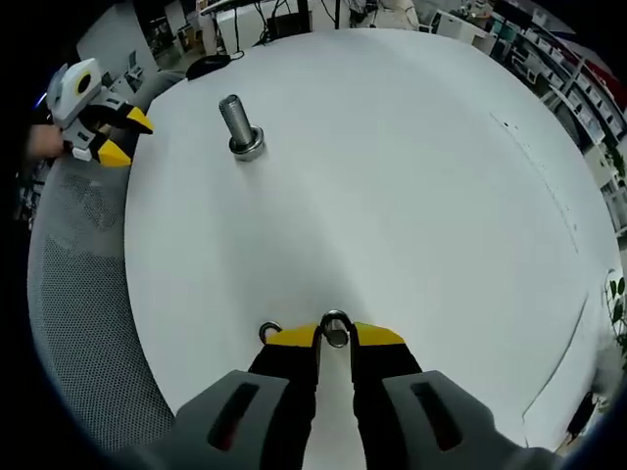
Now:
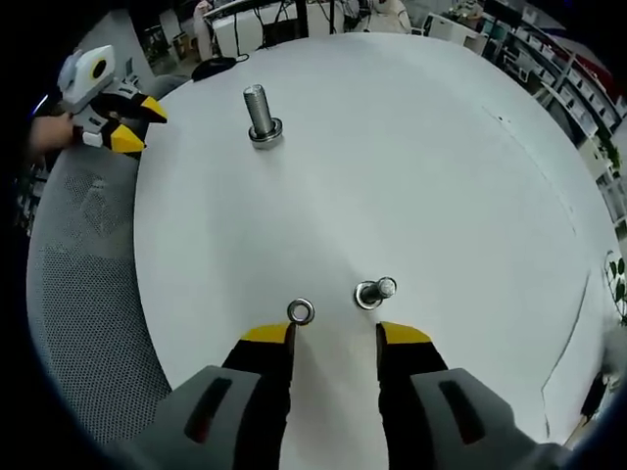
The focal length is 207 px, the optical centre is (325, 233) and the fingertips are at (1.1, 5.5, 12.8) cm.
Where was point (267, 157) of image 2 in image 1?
[250, 168]
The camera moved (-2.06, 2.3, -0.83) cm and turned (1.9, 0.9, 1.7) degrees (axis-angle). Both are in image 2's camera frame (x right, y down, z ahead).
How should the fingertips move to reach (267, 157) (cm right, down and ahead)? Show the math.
Same point in image 1: (250, 168)
Lens distortion: too large to triangulate
Estimated depth ~ 19.4 cm
Right of the camera ~ -5.9 cm
Down from the camera ~ -7.8 cm
From the fingertips = (right, down, depth) - fingertips = (-5.9, -7.8, 19.4) - (1.1, 5.5, 12.8) = (-7.0, -13.3, 6.6) cm
Is that point where the fingertips would close? no
